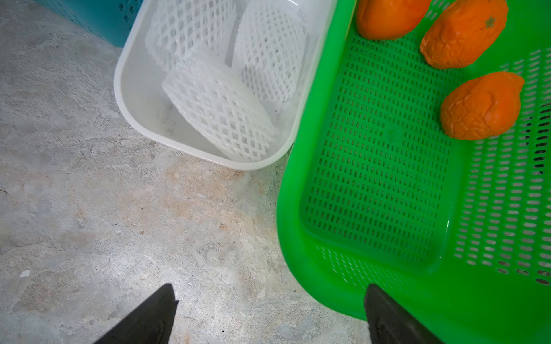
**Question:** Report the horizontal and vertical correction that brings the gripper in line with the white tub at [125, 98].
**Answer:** 12.1 cm left, 7.4 cm up

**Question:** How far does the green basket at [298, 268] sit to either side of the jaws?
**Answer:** 2.1 cm right

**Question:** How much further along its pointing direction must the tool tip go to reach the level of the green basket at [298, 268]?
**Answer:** roughly 3.5 cm

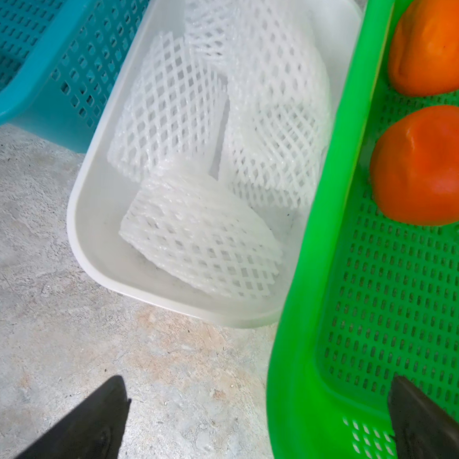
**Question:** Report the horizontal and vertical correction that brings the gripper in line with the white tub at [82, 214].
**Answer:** 11.1 cm left, 2.3 cm up

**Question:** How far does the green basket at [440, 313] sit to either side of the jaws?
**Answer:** 14.9 cm right

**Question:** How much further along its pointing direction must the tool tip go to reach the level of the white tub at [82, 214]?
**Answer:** roughly 9.5 cm

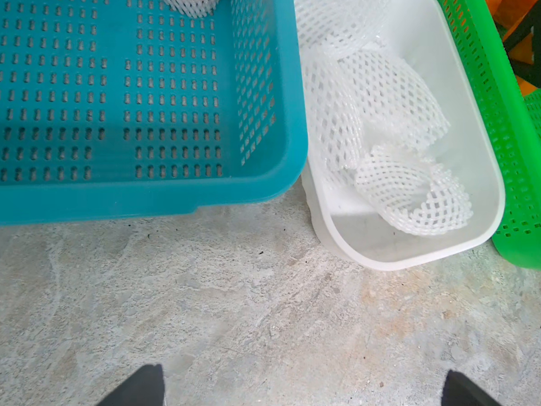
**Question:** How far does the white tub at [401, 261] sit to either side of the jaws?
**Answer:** 6.6 cm right

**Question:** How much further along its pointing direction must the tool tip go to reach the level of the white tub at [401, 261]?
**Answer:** roughly 10.8 cm

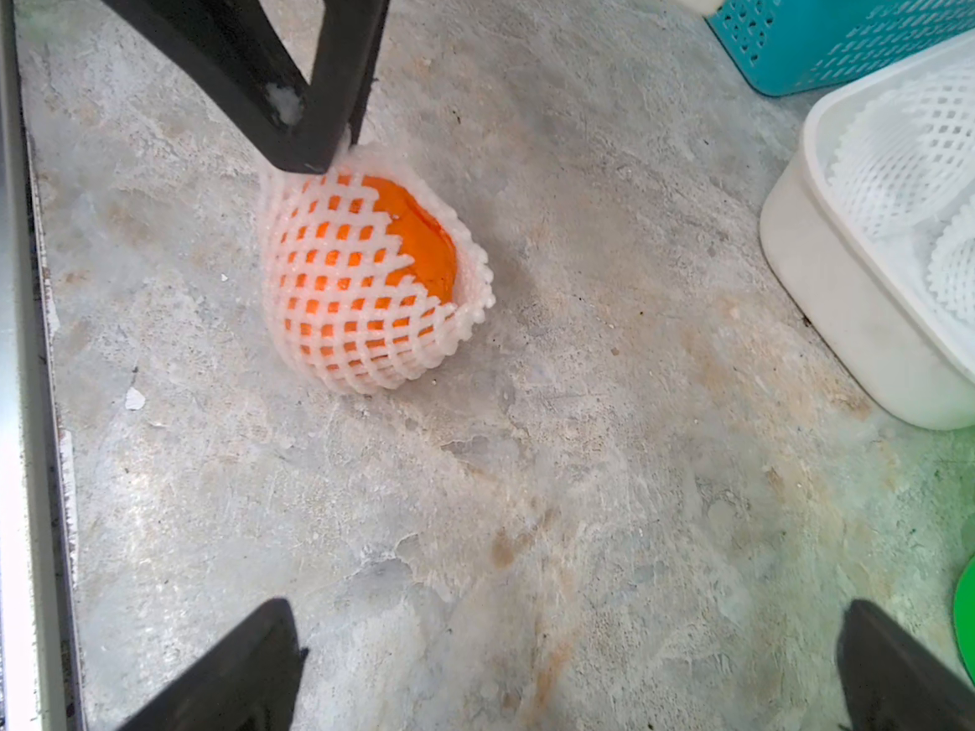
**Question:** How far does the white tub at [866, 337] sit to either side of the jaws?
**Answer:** 14.0 cm right

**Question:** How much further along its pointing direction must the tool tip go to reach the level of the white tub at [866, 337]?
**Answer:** roughly 16.5 cm

